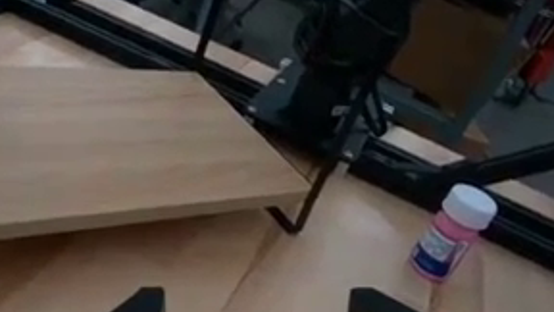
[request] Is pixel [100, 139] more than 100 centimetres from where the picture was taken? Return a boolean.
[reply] False
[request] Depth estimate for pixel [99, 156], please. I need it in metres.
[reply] 0.429
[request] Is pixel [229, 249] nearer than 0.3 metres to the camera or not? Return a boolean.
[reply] False
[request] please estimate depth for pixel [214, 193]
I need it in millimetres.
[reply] 442
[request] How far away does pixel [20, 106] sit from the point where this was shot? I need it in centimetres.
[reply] 44.6
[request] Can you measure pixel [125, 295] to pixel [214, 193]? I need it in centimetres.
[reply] 9.8
